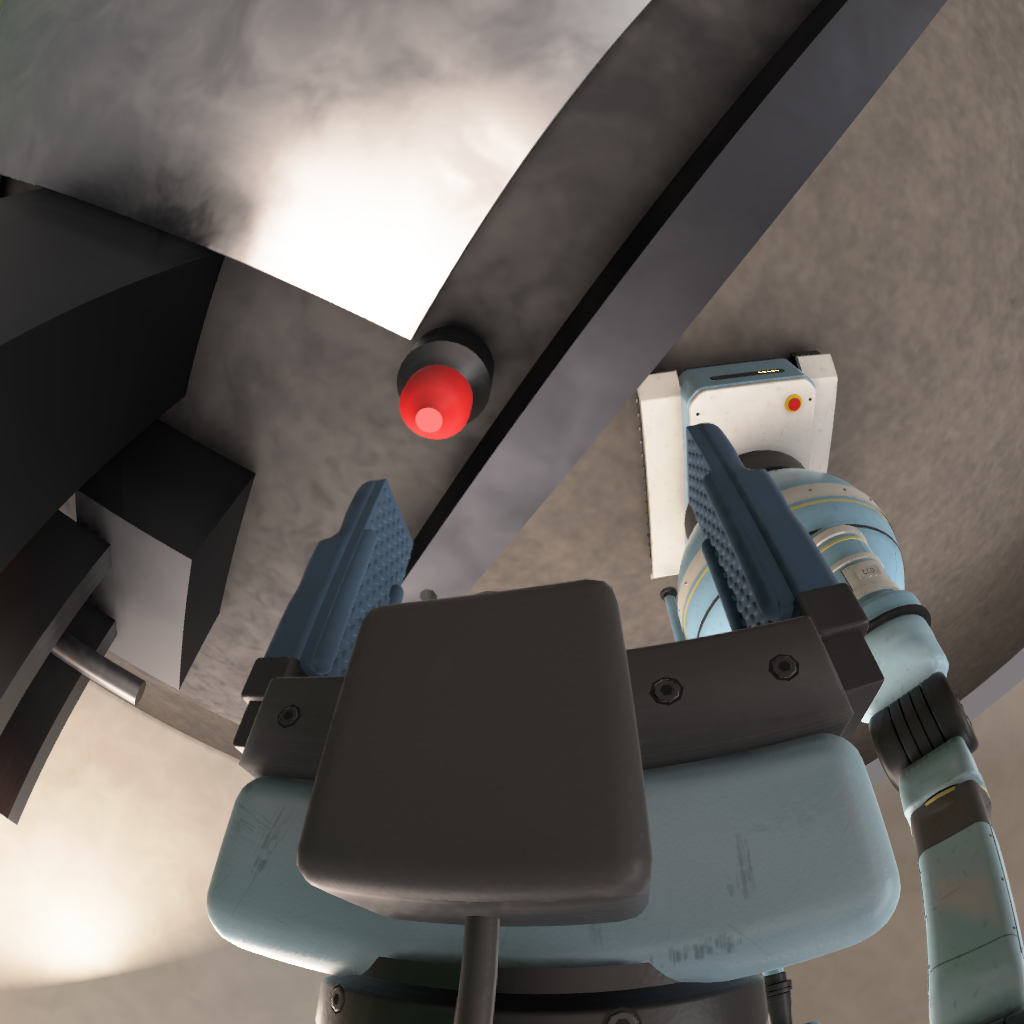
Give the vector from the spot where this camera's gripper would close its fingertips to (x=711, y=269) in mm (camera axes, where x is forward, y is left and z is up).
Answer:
(90, -106, 132)

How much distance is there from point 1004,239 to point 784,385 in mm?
1081

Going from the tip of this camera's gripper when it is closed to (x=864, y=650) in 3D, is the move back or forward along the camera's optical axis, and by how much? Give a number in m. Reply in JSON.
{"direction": "back", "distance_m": 0.089}

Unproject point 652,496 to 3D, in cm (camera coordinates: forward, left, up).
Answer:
(128.8, -37.4, 4.1)

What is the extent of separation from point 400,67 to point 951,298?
5.378 feet

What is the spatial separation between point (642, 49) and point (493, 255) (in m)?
0.181

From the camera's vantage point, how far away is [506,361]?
35.0cm

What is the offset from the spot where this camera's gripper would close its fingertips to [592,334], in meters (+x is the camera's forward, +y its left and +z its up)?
(0.119, -0.038, 0.097)

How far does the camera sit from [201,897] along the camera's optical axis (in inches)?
79.14

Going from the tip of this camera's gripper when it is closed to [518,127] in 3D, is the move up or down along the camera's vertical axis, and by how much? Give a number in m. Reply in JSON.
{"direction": "up", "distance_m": 0.230}

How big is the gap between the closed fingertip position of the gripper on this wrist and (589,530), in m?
1.402

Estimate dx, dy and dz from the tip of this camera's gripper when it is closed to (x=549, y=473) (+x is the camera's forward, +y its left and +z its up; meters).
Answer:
(0.177, -0.016, 0.018)

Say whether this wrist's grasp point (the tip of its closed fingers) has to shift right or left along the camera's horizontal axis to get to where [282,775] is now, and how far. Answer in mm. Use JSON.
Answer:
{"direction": "left", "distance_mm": 46}

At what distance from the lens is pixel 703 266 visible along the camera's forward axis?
0.248 m

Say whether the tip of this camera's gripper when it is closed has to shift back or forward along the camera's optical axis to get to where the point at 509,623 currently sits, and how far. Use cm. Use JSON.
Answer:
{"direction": "back", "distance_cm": 10.5}

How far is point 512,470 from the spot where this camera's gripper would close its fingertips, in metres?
0.178

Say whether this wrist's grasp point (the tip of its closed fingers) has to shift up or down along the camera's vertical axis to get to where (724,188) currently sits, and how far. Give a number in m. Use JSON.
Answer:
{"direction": "up", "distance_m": 0.173}

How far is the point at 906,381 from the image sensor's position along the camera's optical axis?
116.4cm

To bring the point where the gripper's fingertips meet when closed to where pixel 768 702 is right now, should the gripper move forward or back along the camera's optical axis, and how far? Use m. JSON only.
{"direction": "back", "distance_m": 0.100}

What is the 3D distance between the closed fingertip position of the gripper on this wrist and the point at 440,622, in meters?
0.106
